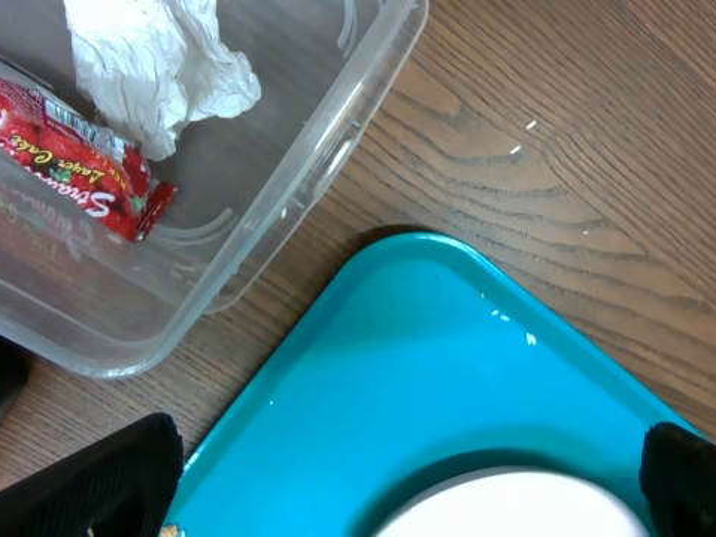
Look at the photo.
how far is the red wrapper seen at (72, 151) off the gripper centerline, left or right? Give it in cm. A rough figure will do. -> 13 cm to the left
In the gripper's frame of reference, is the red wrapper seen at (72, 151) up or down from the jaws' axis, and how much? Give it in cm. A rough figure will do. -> 3 cm up
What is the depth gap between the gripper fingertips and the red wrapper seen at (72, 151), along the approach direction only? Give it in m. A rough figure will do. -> approx. 0.12 m
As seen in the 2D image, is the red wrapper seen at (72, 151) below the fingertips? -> no
